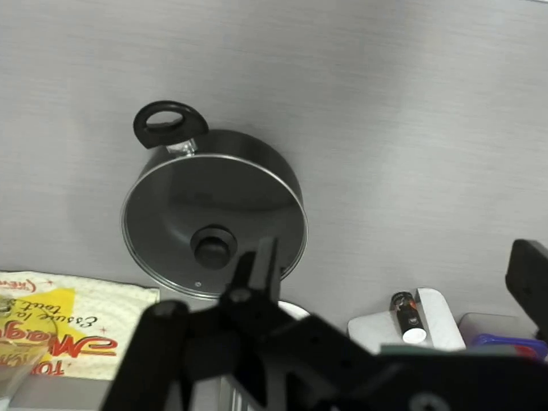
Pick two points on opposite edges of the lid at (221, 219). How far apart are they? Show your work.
Real size ~ 24.4 cm
Endpoints: (128, 247), (297, 197)
Size in the image = sqrt((297 - 128)**2 + (247 - 197)**2) = 176 px
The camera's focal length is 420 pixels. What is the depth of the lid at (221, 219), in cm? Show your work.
Depth = focal length * real size / size in the image = 420 * 24.4 / 176 = 58.2 cm
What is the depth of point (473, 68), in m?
0.569
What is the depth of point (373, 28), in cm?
53.3
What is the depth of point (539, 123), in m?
0.620
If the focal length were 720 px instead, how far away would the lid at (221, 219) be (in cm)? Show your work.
Depth = focal length * real size / size in the image = 720 * 24.4 / 176 = 99.8 cm
